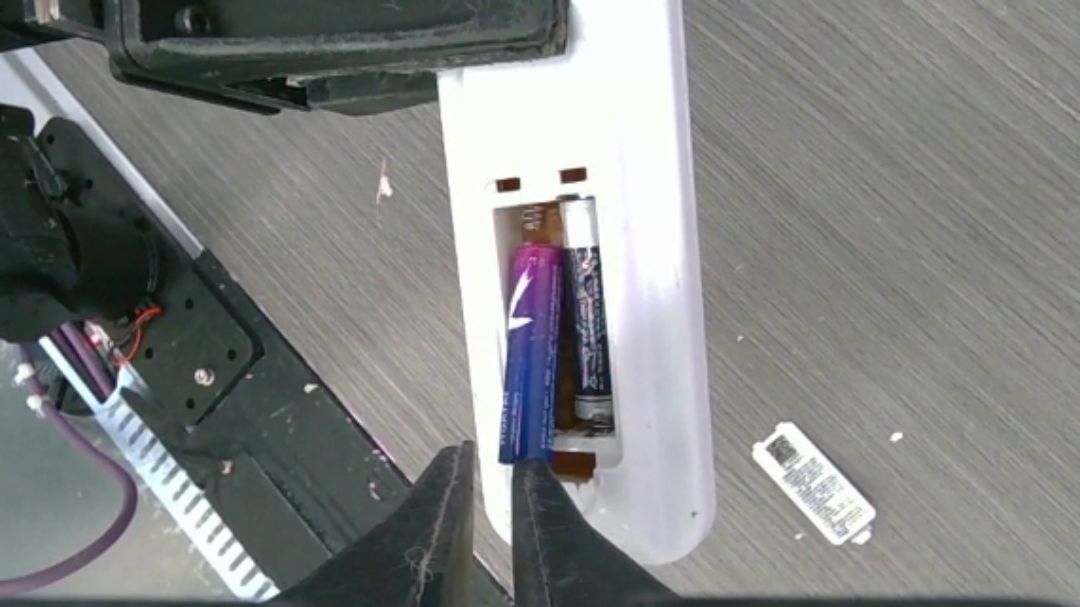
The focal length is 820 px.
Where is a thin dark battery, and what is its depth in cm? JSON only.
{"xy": [585, 333], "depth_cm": 15.7}
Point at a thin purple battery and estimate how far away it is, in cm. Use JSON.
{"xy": [528, 352], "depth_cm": 15.3}
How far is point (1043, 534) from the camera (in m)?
0.346
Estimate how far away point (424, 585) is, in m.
0.086
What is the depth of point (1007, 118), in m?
0.342
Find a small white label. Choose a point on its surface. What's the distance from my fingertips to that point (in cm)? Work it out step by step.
Where the fingertips would meet: pixel (488, 470), depth ≈ 14.9 cm
Small white label: pixel (816, 483), depth ≈ 36.9 cm
Ahead = object depth − fingertip depth = 36.9 − 14.9 = 22.0 cm
Right of the fingertips ≈ 14.3 cm
Down from the fingertips ≈ 3.1 cm
Straight-line distance = √(ahead² + right² + down²) = √(22.0² + 14.3² + 3.1²) = 26.4 cm
